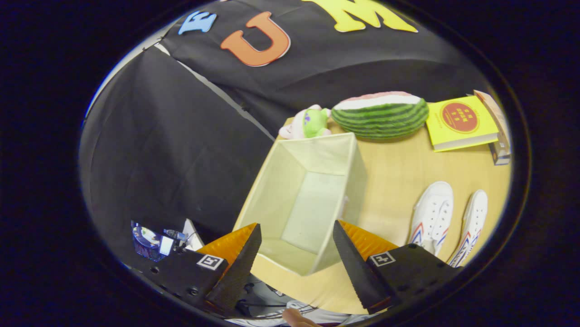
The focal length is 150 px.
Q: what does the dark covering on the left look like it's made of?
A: black fabric
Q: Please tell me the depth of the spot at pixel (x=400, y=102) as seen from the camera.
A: 249 mm
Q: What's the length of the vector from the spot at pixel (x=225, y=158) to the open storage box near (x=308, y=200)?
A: 692 mm
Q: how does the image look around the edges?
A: the edges are blacked out, leaving a rounded fisheye view in the middle.
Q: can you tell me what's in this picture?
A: a gripper with black and orange jaws is over an empty cream bin, with a watermelon-looking object, a yellow book, a pair of white shoes and some colourful letters around it.
